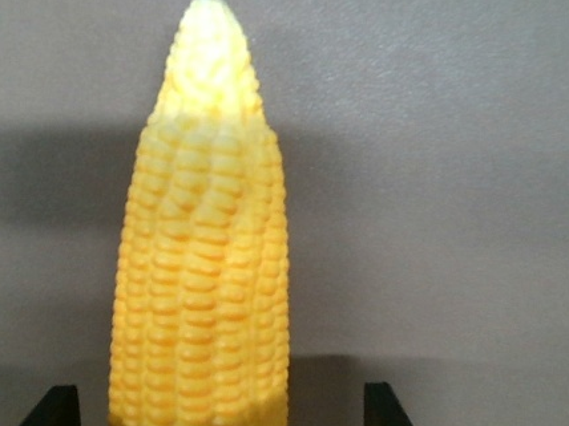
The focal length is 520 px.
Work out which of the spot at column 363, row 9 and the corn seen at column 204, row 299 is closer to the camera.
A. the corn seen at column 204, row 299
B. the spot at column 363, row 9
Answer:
A
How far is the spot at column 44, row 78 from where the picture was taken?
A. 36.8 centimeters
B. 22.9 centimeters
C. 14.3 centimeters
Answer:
C
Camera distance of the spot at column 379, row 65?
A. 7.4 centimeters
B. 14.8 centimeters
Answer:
B
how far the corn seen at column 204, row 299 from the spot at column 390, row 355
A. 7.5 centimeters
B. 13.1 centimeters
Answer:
A
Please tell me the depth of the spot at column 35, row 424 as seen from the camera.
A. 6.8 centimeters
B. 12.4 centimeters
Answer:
B
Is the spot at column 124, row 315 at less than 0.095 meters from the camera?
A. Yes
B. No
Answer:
B
